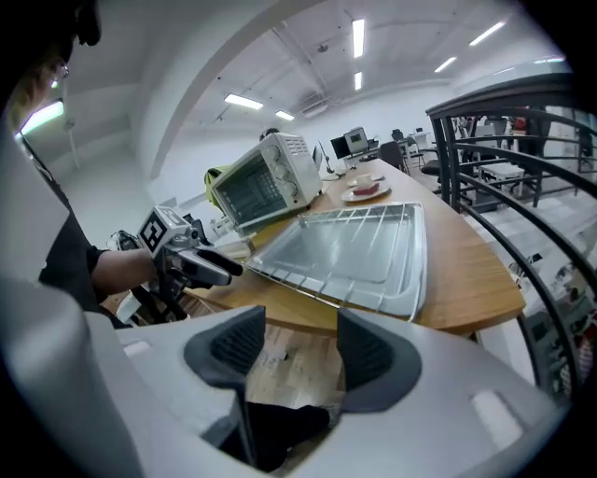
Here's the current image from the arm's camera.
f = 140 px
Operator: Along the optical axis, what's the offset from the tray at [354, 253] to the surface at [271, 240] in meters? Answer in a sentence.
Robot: From the camera, the surface at [271, 240] is more distant than the tray at [354, 253] by 0.152 m.
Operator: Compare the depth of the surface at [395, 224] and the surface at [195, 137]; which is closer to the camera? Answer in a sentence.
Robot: In this photo, of the surface at [395, 224] and the surface at [195, 137], the one closer to the camera is the surface at [395, 224].
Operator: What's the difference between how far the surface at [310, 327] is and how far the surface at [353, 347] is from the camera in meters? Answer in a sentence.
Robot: Along the depth axis, the surface at [310, 327] lies beyond the surface at [353, 347] by 0.076 m.
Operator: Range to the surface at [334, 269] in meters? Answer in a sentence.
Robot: The surface at [334, 269] sits 0.206 m from the camera.
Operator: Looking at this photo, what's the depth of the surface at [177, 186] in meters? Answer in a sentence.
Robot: Along the camera's viewing axis, the surface at [177, 186] is 2.322 m out.
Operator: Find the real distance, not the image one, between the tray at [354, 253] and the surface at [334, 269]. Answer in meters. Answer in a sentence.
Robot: Measured point to point, the tray at [354, 253] and the surface at [334, 269] are 0.043 m apart.
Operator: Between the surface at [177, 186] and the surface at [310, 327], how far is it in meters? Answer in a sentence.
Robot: The straight-line distance between the surface at [310, 327] and the surface at [177, 186] is 3.597 m.
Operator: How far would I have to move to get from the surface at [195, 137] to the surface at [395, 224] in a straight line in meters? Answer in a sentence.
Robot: The actual distance between the surface at [195, 137] and the surface at [395, 224] is close to 4.419 m.
